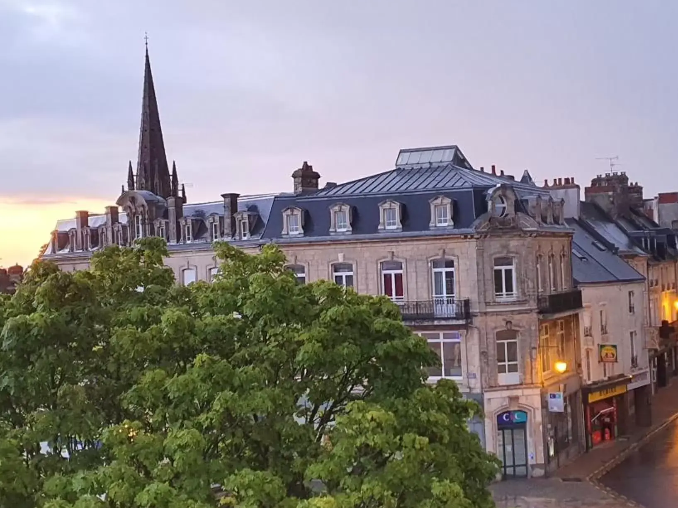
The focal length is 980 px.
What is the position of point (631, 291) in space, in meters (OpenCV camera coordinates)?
(15.74, 2.04, 52.12)

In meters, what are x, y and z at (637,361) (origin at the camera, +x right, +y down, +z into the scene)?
(15.96, 5.74, 51.77)

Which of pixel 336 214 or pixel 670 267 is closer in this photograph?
pixel 336 214

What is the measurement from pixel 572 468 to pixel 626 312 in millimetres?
12104

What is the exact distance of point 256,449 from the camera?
12483 millimetres

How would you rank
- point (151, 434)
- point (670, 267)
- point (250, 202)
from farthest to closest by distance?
1. point (670, 267)
2. point (250, 202)
3. point (151, 434)

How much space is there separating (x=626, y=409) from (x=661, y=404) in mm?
8420

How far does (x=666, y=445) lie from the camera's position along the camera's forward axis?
149 ft

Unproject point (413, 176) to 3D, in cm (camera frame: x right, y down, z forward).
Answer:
(339, -352, 4446)

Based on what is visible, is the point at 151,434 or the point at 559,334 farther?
the point at 559,334

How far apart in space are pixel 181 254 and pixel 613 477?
23682mm

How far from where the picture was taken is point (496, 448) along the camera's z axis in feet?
132

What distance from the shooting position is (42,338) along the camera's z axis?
12788 millimetres

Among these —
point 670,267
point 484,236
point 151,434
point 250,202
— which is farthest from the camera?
point 670,267

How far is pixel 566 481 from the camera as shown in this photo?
3941 cm

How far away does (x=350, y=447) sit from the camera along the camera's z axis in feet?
37.8

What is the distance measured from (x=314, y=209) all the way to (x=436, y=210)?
6241mm

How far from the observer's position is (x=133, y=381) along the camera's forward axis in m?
13.1

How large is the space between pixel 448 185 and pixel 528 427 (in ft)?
35.6

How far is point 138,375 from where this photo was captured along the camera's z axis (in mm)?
12717

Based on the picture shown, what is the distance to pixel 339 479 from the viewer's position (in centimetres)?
1176

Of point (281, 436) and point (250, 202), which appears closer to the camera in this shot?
point (281, 436)

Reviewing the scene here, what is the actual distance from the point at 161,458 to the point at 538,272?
30772mm
